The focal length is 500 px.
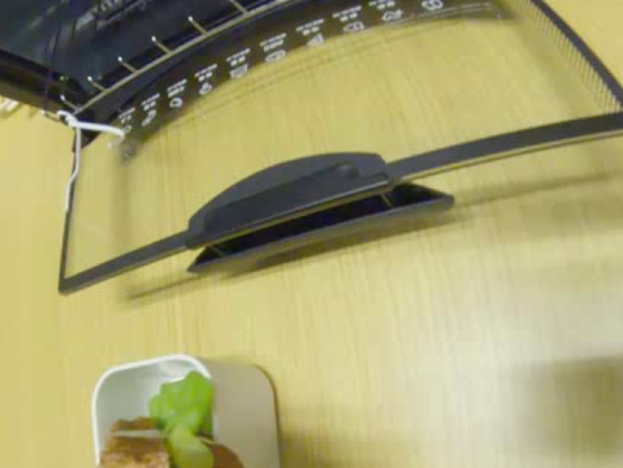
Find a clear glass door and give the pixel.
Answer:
(347, 104)

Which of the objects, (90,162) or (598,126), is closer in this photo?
(598,126)

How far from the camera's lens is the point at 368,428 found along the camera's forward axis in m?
0.171

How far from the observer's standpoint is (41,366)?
10.81 inches

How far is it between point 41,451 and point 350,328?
22.1cm

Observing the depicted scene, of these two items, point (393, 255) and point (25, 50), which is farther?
point (25, 50)

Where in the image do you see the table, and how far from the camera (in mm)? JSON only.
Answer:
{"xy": [611, 261], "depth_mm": 164}

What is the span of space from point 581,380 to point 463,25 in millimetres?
205

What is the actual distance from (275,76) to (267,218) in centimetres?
12.7

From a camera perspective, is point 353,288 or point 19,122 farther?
point 19,122

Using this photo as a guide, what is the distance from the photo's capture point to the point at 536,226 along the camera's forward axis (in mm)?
182

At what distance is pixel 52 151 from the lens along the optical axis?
1.194 ft

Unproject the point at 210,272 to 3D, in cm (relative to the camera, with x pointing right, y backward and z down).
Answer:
(-4.8, -23.4, 2.1)

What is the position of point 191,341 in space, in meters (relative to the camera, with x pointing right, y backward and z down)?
(-0.056, -0.225, 0.057)

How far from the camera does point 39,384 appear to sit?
270 mm

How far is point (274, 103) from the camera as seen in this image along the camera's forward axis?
0.267 metres

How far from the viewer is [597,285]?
16.2 cm

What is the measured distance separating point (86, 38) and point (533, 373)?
0.310 m

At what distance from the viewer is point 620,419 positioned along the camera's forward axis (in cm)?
13.7
